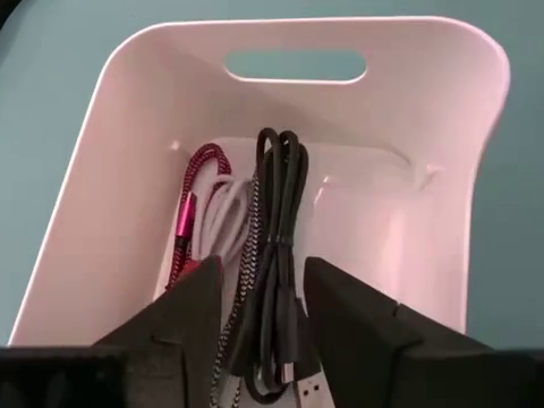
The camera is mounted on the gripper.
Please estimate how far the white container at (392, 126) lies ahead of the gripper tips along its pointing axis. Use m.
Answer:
around 0.094 m
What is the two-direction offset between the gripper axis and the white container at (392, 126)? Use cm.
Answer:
7.2 cm to the right; 3.0 cm up
